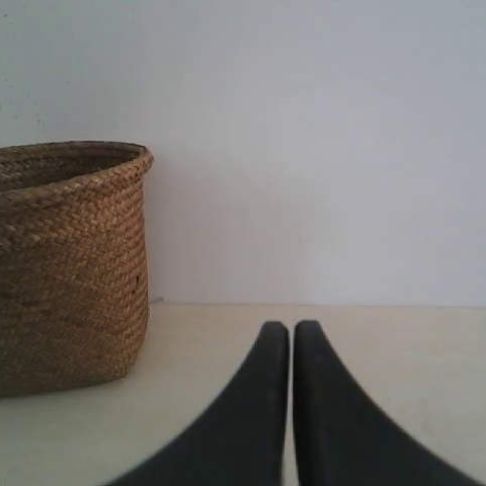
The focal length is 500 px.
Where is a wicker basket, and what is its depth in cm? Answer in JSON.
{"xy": [61, 275], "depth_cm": 48.5}
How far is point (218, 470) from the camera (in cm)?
6.1
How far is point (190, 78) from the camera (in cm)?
61.4
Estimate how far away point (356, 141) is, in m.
0.635
